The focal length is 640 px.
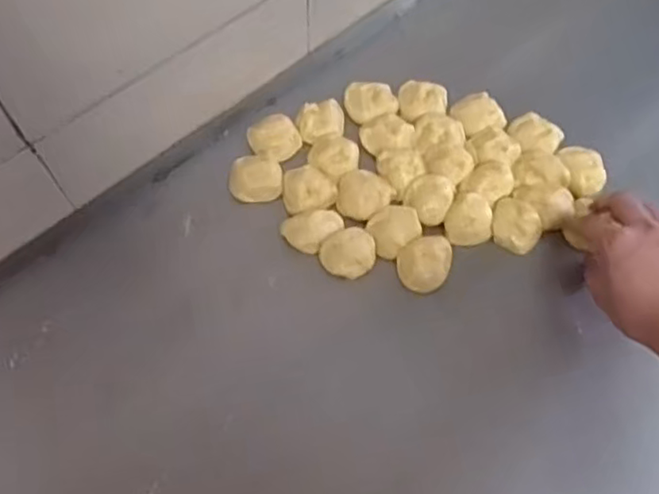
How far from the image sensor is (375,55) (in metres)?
0.766

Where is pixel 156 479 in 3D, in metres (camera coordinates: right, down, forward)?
(-0.143, 0.192, 0.529)

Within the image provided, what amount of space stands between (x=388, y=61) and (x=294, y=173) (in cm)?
22.5

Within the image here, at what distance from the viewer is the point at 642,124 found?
0.774 meters

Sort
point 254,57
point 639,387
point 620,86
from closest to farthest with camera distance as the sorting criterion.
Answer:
point 639,387
point 254,57
point 620,86

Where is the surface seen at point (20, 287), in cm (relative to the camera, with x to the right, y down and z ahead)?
(-29.5, 3.9, 60.9)

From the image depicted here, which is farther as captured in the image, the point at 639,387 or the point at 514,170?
the point at 514,170

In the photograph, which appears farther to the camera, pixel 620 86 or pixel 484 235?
pixel 620 86

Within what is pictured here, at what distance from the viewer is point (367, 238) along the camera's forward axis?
1.998 ft

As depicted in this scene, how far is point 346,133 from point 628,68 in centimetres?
37.6

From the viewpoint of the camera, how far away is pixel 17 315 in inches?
23.43

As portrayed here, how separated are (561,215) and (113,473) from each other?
0.468 meters

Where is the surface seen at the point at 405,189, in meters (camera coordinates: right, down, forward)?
(0.076, -0.057, 0.637)

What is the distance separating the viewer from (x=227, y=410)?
22.10 inches

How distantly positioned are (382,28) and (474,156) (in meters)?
0.225

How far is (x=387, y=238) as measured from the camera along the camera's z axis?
612 millimetres

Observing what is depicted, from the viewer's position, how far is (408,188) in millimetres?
636

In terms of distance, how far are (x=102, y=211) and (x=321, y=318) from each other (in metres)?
0.251

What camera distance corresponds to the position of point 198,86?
615mm

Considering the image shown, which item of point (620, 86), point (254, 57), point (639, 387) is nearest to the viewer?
point (639, 387)

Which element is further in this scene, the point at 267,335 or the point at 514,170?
the point at 514,170

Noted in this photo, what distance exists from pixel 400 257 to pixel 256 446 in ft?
0.708

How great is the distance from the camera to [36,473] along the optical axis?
53.3 cm
